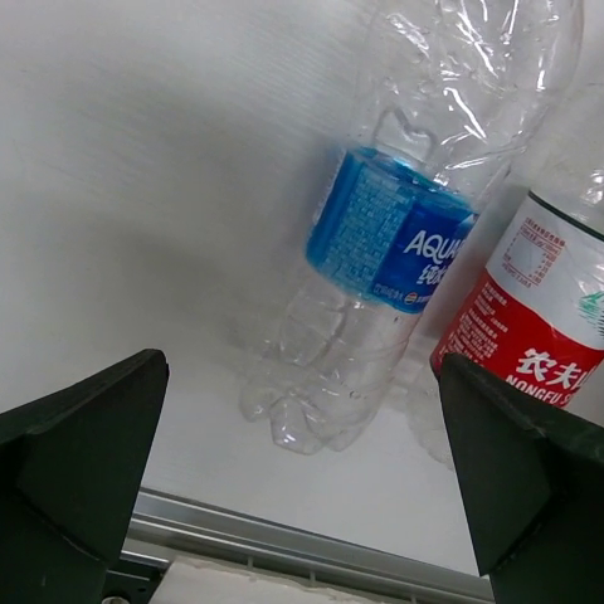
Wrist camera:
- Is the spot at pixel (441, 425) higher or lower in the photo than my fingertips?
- In the photo, the spot at pixel (441, 425) appears lower than the fingertips.
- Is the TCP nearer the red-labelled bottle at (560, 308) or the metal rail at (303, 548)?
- The red-labelled bottle is the nearer one.
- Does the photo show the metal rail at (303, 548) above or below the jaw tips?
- In the photo, the metal rail at (303, 548) is below the jaw tips.
